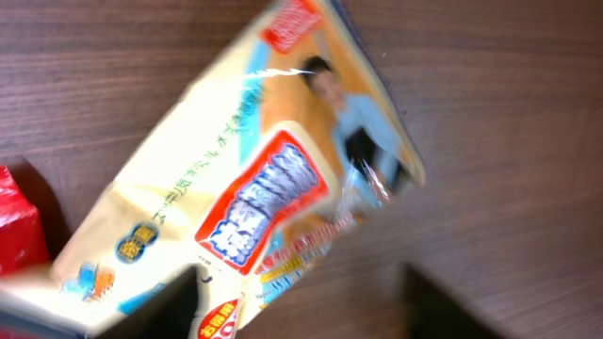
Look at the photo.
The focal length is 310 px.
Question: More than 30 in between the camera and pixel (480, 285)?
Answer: no

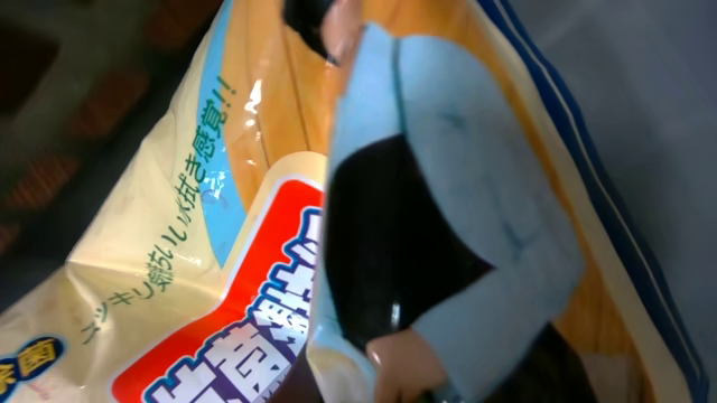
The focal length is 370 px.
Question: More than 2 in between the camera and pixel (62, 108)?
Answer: yes

